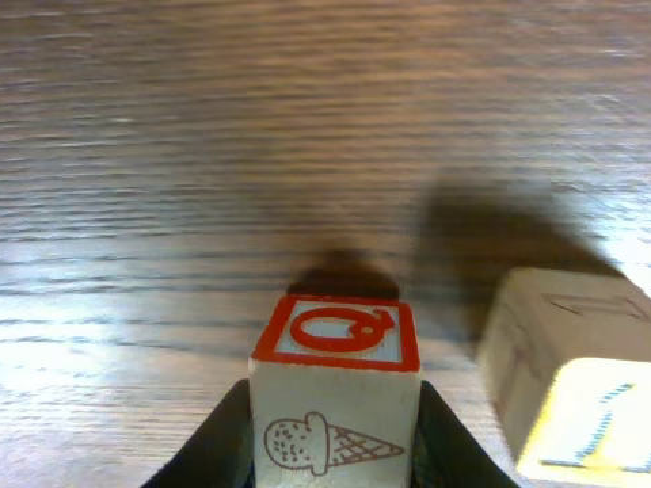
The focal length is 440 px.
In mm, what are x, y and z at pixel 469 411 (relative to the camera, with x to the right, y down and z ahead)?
(39, 45, 118)

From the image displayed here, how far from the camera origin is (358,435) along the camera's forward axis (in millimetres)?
78

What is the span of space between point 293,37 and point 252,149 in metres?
0.022

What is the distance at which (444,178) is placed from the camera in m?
0.090

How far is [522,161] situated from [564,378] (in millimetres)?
42

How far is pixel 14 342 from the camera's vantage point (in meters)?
0.112

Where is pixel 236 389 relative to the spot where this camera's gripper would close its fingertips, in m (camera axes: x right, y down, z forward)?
(-0.018, -0.006, -0.009)

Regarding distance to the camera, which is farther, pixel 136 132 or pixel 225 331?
pixel 225 331

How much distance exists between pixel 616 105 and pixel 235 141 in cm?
7.4

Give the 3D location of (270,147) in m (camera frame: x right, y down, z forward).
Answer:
(-0.011, -0.019, 0.088)

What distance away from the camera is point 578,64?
79 millimetres

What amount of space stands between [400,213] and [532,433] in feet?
0.159

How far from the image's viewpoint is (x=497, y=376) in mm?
97

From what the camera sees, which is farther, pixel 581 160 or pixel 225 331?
pixel 225 331

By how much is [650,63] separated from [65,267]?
0.420 feet

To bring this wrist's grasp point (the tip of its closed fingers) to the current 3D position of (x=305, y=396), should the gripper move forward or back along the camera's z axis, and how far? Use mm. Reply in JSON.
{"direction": "back", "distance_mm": 19}

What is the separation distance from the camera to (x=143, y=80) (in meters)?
0.083

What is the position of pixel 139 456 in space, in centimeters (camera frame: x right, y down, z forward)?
(-5.5, 6.3, 13.0)

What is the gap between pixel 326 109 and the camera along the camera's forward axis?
0.277 feet

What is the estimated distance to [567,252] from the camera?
0.315 feet

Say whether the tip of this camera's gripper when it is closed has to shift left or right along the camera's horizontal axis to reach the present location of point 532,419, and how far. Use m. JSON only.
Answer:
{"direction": "right", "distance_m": 0.037}

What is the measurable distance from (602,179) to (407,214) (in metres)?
0.040

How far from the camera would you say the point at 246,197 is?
93mm

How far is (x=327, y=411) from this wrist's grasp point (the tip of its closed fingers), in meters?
0.019
